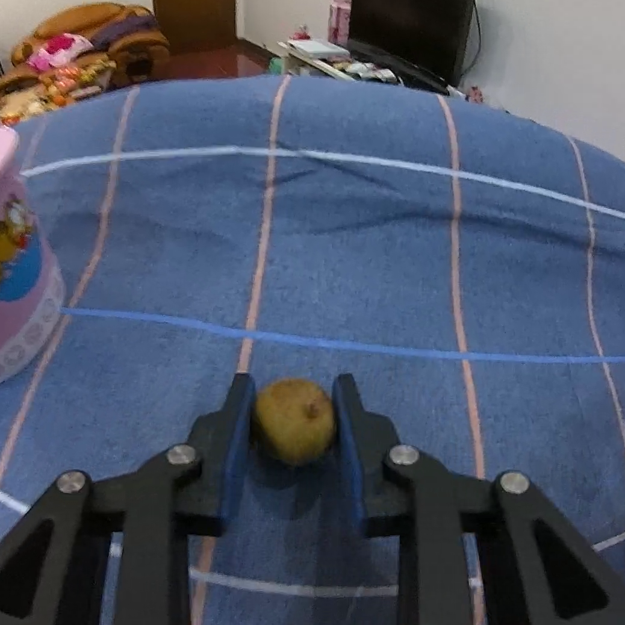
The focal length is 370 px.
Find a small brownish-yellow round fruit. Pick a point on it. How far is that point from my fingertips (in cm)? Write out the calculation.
Where the fingertips would meet: at (292, 389), depth ~ 13.1 cm
Small brownish-yellow round fruit: at (295, 423), depth ~ 9.8 cm
Forward = object depth - fingertip depth = 9.8 - 13.1 = -3.3 cm
Right of the fingertips ~ 0.1 cm
Down from the fingertips ~ 0.1 cm
Distance = sqrt(forward**2 + right**2 + down**2) = sqrt((-3.3)**2 + 0.1**2 + 0.1**2) = 3.3 cm
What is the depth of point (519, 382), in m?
0.135
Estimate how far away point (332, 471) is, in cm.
11.1
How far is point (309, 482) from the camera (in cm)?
10.8
